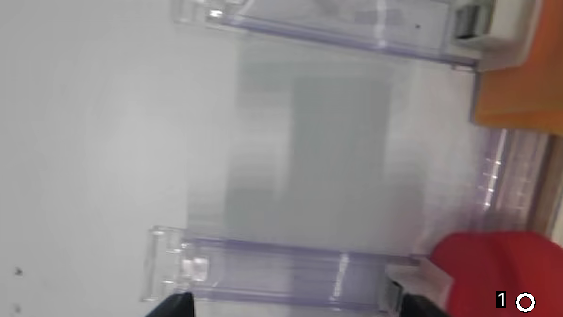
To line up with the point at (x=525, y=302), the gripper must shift right.
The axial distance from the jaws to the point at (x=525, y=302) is 6.9 centimetres.
